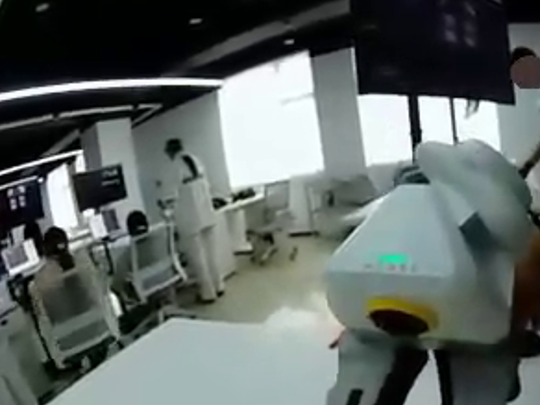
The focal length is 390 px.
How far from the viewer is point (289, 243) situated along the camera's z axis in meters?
5.118

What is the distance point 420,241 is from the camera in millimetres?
129

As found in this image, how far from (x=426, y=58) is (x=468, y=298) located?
819 millimetres

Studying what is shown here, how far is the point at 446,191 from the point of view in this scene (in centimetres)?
13.9

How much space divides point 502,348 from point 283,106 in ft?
18.618

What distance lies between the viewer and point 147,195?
7168 millimetres

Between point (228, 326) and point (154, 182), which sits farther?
point (154, 182)

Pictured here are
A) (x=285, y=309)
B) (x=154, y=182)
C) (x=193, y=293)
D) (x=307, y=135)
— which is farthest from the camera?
(x=154, y=182)

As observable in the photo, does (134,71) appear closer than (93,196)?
No

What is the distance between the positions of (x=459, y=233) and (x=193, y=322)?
115.1 centimetres

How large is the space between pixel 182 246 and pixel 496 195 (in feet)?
12.320

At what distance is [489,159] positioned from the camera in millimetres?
131

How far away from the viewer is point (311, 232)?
210.76 inches

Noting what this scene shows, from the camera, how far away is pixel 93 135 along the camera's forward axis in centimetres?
644.6

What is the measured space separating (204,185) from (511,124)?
346.5cm

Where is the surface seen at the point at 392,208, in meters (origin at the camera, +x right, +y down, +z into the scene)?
(0.046, 0.002, 0.143)

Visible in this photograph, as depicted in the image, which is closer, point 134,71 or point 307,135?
point 134,71

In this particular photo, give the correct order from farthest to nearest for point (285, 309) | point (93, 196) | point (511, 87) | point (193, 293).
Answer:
1. point (193, 293)
2. point (93, 196)
3. point (285, 309)
4. point (511, 87)

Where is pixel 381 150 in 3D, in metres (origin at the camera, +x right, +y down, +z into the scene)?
(1.413, -0.693, 4.936)

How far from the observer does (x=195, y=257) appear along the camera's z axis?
372.8cm

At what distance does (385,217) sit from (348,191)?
4965 mm

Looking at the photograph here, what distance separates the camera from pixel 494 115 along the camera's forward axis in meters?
4.029

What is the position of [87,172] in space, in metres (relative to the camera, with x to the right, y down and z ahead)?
(-1.783, -0.358, 3.493)
